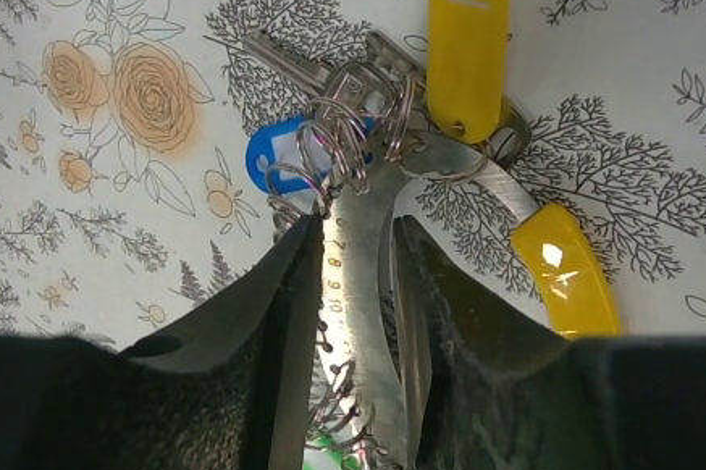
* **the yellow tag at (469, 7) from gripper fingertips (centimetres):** 5.9
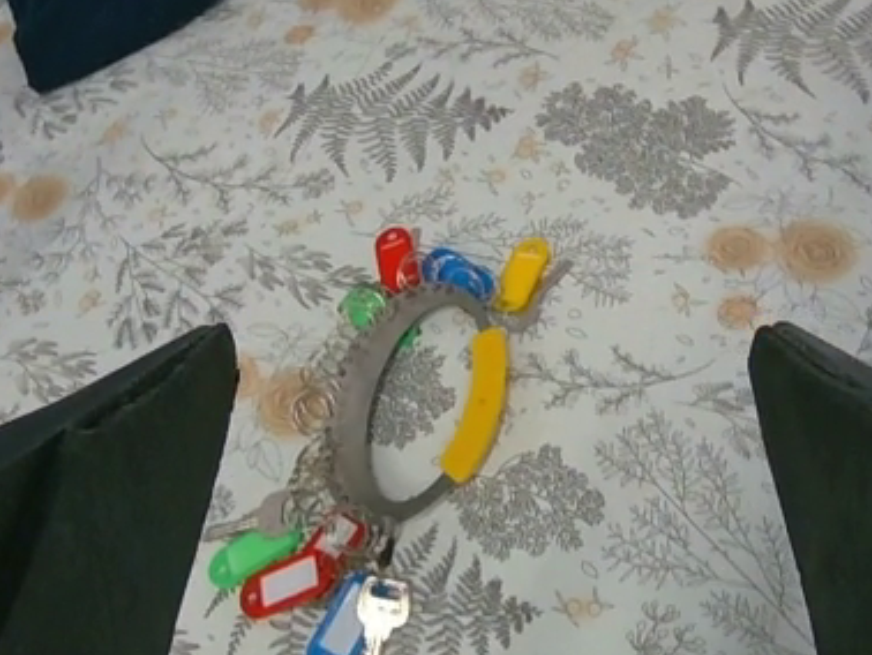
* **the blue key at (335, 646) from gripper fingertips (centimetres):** 31.3
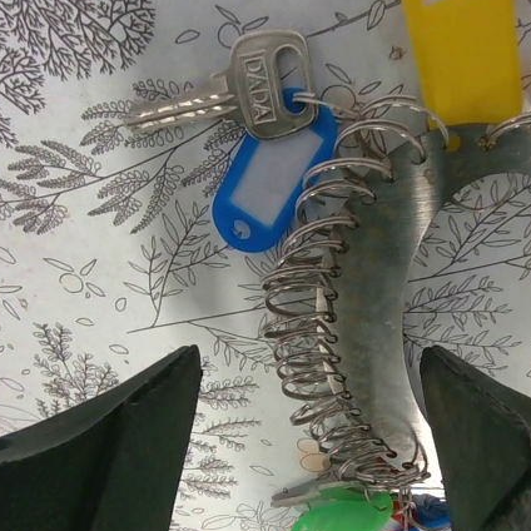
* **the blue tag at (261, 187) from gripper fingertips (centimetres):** 5.1
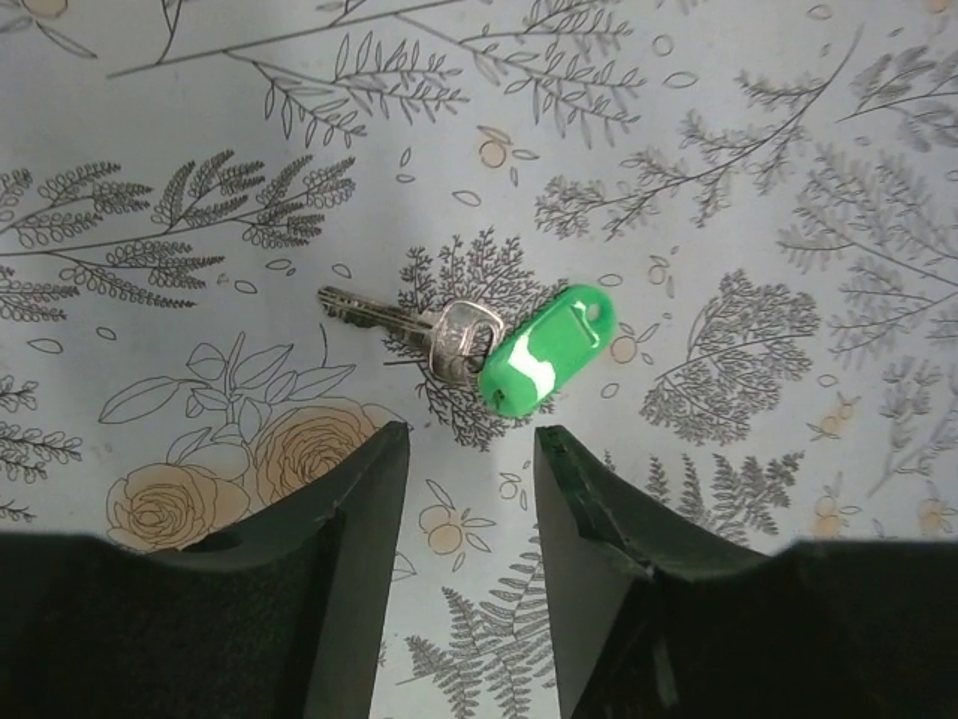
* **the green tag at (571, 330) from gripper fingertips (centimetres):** 5.0
